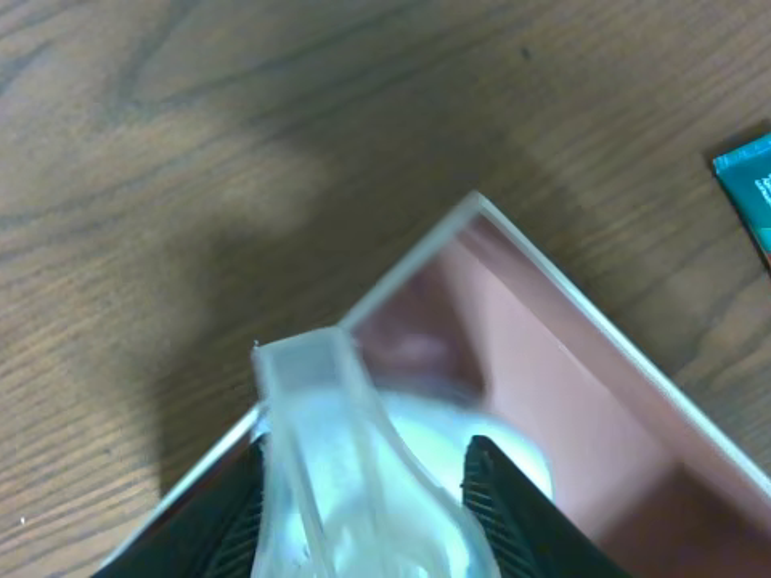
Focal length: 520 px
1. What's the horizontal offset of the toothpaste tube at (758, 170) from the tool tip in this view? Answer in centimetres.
Right by 17 centimetres.
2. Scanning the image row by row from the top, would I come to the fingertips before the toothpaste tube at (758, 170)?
No.
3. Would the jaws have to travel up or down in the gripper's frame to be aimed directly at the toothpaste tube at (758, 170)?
Up.
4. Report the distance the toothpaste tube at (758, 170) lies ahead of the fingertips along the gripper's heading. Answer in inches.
About 6 inches.
